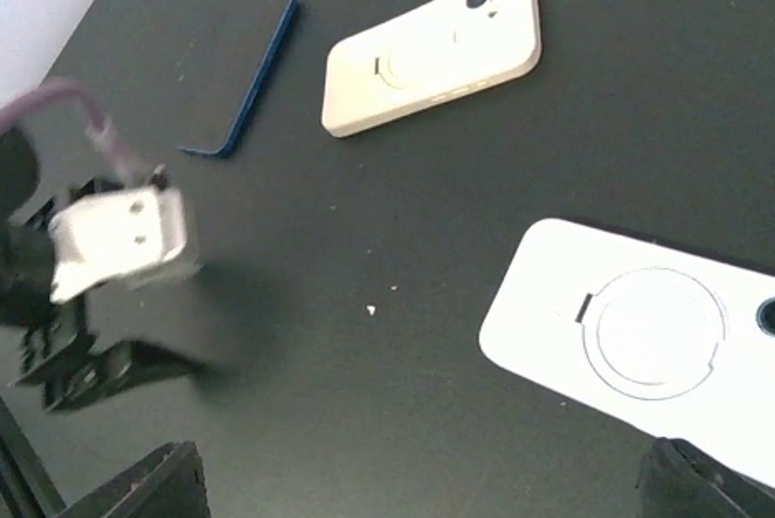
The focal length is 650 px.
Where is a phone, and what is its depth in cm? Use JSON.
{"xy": [751, 364], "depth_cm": 24.7}
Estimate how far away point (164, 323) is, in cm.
45.9
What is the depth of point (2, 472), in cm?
49.9
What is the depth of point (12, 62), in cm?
77.3
